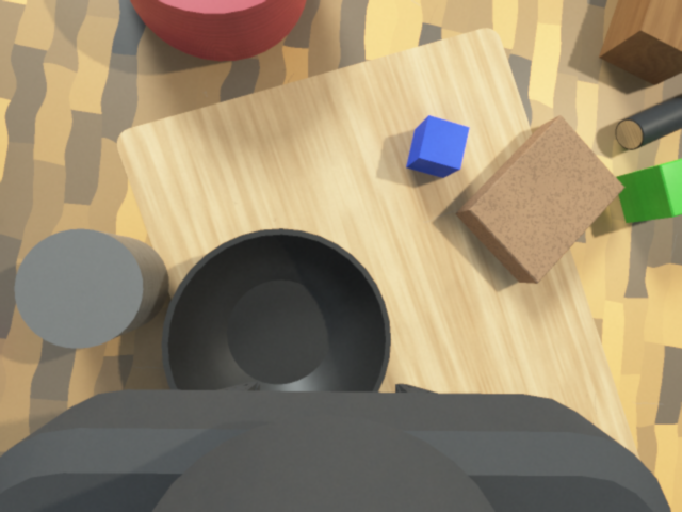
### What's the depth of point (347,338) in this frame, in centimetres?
It's 24.7 centimetres away.

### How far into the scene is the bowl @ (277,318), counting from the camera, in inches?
The camera is 9.8 inches from the bowl @ (277,318).

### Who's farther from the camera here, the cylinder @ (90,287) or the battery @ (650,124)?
I think the battery.

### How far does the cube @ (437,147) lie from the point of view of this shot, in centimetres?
I'd say 24.3 centimetres.

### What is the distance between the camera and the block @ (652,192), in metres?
Maybe 0.261 metres.

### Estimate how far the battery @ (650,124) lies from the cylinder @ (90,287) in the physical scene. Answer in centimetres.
~33.0 centimetres

